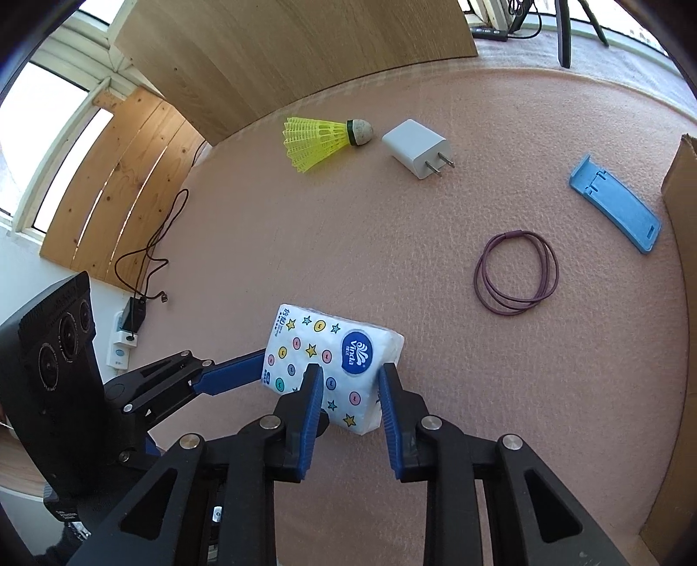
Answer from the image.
Q1. If I'm looking through this camera, how far away is the spot at pixel x=124, y=250? Use a full sentence.
A1. The depth at the spot at pixel x=124, y=250 is 41.1 cm.

Q2. how much further is the spot at pixel x=457, y=295 than the spot at pixel x=539, y=380 from the cam
Use a full sentence.
A2. Relative to the camera, the spot at pixel x=457, y=295 is deeper than the spot at pixel x=539, y=380 by 3.8 cm.

Q3. Estimate the real-world distance between the spot at pixel x=124, y=250 and the spot at pixel x=192, y=407. Use a full sentence.
A3. The Euclidean distance from the spot at pixel x=124, y=250 to the spot at pixel x=192, y=407 measures 40.2 cm.

Q4. What is the Euclidean distance between the spot at pixel x=539, y=380 and the spot at pixel x=541, y=172? Use a full sentence.
A4. Measured in 3D, the distance from the spot at pixel x=539, y=380 to the spot at pixel x=541, y=172 is 14.3 cm.

Q5. Please tell me the depth of the spot at pixel x=499, y=311 as seen from the camera. Use a full sentence.
A5. Seen from the camera, the spot at pixel x=499, y=311 lies at a depth of 13.7 cm.

Q6. Give the depth of the spot at pixel x=192, y=407 relative to the camera. Use a full sentence.
A6. Along the camera's viewing axis, the spot at pixel x=192, y=407 is 25.7 cm out.

